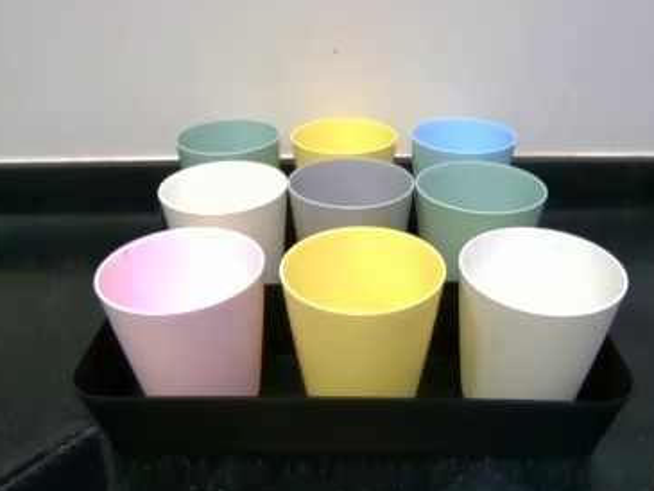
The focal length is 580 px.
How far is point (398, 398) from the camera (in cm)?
25.8
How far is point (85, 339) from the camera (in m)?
0.364
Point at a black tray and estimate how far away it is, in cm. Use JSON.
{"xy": [276, 423], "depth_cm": 27.0}
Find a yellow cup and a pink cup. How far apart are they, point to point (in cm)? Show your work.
Yellow cup: pixel (364, 273), depth ~ 30.4 cm
Pink cup: pixel (180, 278), depth ~ 29.0 cm
Gap in the image plane ~ 9.2 cm
Depth gap = 30.4 - 29.0 = 1.4 cm
Distance = sqrt(gap in the image plane**2 + depth gap**2) = sqrt(9.2**2 + 1.4**2) = 9.3 cm
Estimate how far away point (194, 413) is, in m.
0.264
